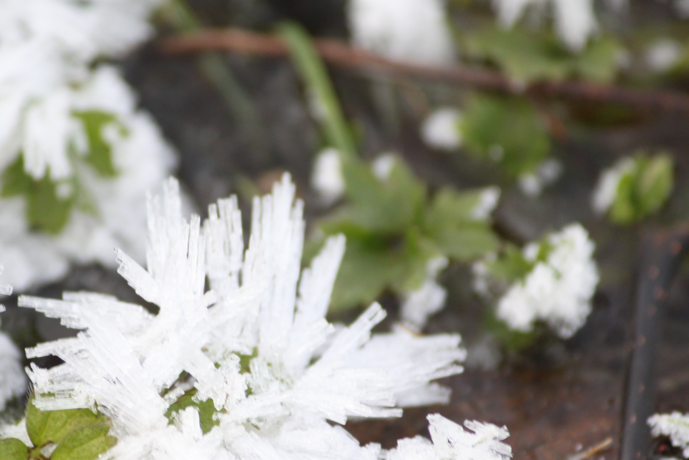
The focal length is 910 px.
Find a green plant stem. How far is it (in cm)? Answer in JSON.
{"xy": [318, 87], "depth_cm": 15.5}
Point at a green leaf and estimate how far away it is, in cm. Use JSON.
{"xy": [543, 54], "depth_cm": 15.3}
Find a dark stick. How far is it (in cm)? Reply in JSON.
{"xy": [637, 442], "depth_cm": 11.2}
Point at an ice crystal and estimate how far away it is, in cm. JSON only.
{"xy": [242, 378], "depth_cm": 10.0}
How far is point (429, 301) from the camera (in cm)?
13.5
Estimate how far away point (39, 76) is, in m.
0.136
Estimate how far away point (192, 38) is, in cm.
16.1
